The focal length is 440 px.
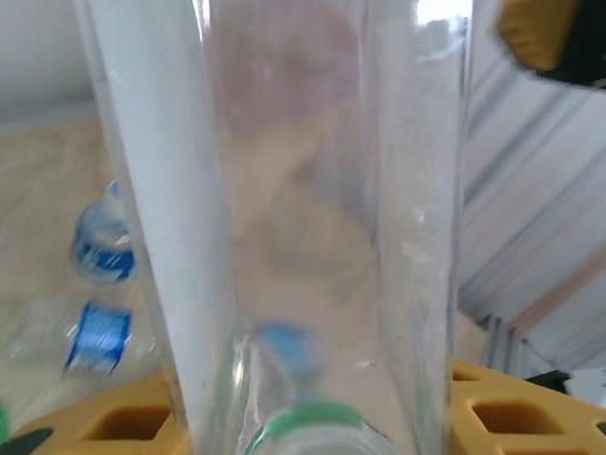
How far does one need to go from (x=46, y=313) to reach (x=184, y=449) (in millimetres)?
374

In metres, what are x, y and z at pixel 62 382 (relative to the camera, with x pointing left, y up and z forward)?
(0.213, -0.137, 0.396)

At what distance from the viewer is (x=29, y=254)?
46.8 centimetres

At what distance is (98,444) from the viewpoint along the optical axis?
0.06 metres

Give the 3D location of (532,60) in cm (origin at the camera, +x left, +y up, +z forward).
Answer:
(-12.8, 9.3, 23.7)

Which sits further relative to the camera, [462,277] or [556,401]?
[462,277]

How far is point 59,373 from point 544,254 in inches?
28.42

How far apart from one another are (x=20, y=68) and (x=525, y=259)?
33.86 inches

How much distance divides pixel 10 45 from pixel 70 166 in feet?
0.65

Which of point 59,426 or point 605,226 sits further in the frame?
point 605,226

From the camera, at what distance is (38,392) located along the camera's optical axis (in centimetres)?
38.2

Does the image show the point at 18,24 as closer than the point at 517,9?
No

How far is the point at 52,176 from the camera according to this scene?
55.6 cm

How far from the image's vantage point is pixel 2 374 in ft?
1.24

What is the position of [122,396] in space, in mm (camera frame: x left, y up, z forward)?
(30, -28, 75)

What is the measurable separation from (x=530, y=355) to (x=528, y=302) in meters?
0.10

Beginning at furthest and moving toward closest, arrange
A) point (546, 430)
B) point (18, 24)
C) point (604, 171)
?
point (604, 171) > point (18, 24) > point (546, 430)

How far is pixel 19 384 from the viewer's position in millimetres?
380

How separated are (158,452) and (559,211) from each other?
78.3cm

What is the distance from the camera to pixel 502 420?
72 millimetres

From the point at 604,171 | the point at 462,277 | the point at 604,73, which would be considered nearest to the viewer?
the point at 604,73

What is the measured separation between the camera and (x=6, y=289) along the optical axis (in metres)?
0.43

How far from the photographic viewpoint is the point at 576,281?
0.73m
